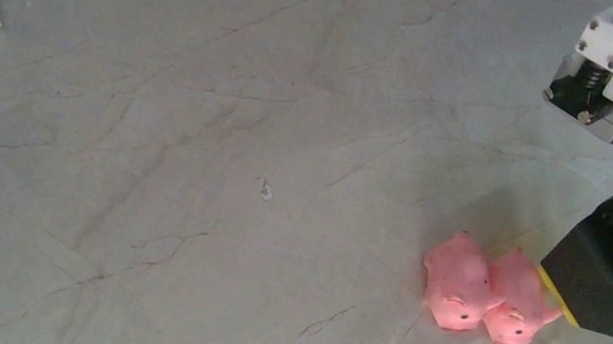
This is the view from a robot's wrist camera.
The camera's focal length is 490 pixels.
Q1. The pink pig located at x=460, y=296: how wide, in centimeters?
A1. 3.4 cm.

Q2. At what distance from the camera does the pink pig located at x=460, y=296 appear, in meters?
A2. 0.234 m.

